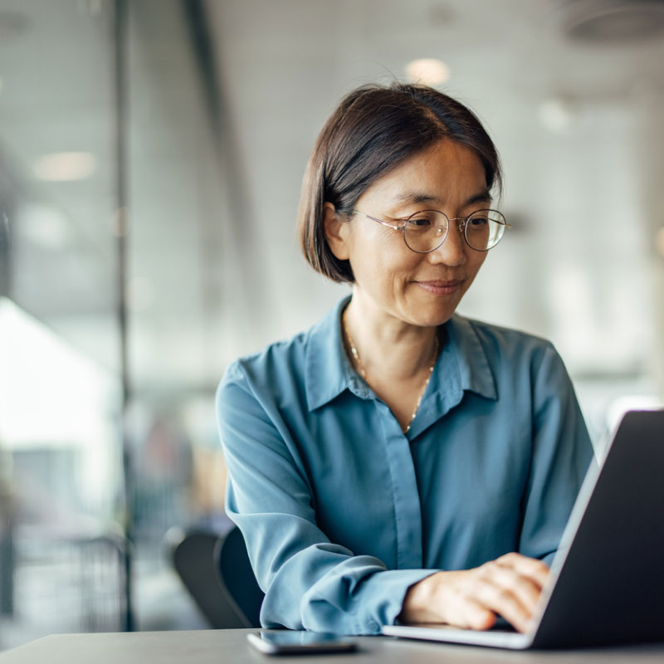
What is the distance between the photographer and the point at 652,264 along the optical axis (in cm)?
919

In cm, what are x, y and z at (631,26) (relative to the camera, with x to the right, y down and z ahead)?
(140, -144, 405)

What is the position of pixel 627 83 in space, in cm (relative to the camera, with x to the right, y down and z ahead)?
(169, -142, 494)

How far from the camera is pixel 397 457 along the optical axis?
4.13 ft

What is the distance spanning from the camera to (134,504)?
11.2 ft

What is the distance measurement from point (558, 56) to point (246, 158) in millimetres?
2238

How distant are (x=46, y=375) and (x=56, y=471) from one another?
0.32 m

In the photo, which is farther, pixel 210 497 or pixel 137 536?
pixel 210 497

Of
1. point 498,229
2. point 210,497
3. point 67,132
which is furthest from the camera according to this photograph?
point 210,497

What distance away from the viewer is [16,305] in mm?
1972

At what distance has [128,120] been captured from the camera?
332 cm

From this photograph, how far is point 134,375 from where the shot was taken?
3.52m

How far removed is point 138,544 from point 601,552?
302cm

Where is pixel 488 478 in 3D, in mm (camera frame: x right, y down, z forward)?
(228, 214, 1260)

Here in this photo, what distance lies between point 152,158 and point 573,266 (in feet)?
20.1

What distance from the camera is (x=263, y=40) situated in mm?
4254

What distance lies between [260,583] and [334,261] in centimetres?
58

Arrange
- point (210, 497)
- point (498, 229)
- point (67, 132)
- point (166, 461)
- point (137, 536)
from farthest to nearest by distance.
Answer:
point (210, 497) → point (166, 461) → point (137, 536) → point (67, 132) → point (498, 229)

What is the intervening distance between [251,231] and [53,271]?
5150 millimetres

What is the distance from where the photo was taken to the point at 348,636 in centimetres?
88

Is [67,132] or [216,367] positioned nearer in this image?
[67,132]

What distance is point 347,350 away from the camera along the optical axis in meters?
1.44

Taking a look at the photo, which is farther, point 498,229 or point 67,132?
point 67,132
